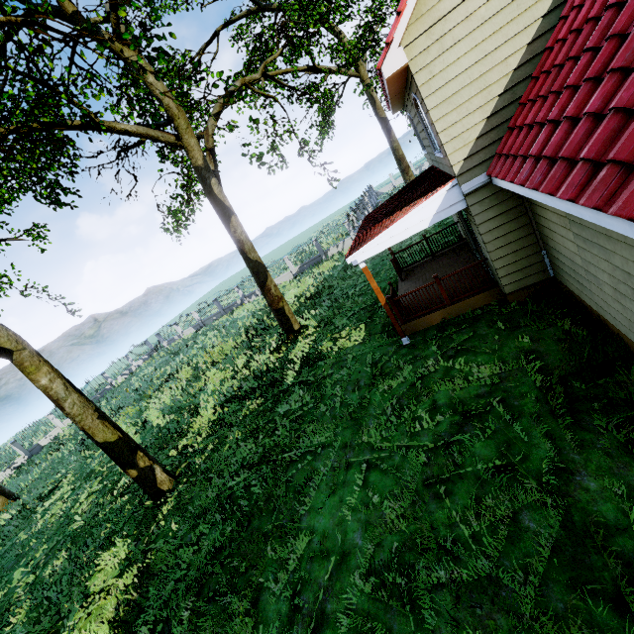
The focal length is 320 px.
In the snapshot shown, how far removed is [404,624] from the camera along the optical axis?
3994mm

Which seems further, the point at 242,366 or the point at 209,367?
the point at 209,367

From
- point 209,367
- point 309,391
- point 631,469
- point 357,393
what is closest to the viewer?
point 631,469

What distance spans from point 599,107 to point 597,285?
3080 mm

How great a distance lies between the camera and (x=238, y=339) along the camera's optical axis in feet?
70.4

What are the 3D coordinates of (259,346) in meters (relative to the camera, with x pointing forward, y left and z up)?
(17.39, 3.18, -1.60)

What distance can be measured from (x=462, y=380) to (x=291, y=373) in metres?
6.54

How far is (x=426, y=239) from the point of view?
13.1 metres

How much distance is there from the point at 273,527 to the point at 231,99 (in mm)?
10727

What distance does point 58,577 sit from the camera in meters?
9.12

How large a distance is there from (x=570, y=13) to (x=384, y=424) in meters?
8.27

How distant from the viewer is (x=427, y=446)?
19.9 ft

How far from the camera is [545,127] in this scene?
186 inches

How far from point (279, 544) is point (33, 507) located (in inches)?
685

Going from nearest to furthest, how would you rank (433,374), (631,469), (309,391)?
(631,469) → (433,374) → (309,391)

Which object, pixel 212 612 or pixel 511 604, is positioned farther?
pixel 212 612

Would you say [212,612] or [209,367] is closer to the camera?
[212,612]

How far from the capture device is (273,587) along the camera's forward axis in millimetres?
5355

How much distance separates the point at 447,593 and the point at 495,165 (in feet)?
24.4

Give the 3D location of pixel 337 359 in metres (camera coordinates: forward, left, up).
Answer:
(11.14, -0.71, -1.48)

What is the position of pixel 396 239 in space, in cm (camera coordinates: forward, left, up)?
(818, -206, 201)

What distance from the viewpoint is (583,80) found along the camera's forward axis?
4066mm

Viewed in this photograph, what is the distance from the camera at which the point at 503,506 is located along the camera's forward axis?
14.7ft
